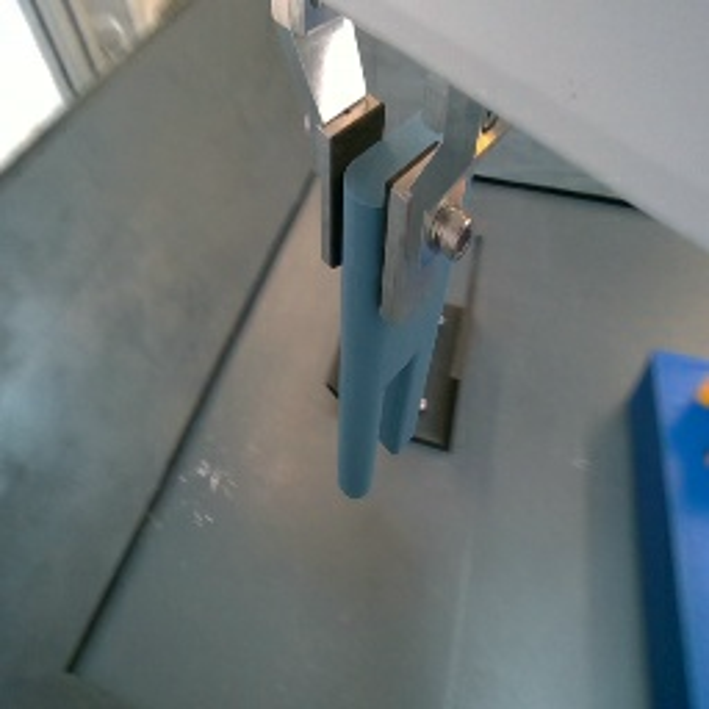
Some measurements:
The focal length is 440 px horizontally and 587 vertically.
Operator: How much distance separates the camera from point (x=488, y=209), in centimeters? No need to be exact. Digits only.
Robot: 50
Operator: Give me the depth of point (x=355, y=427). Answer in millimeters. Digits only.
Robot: 200
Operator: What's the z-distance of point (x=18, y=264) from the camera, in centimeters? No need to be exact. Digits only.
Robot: 34
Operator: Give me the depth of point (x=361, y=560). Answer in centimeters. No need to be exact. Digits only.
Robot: 32
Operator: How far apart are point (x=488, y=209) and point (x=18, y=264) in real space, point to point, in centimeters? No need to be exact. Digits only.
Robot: 46
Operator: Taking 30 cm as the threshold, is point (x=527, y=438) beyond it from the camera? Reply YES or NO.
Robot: YES
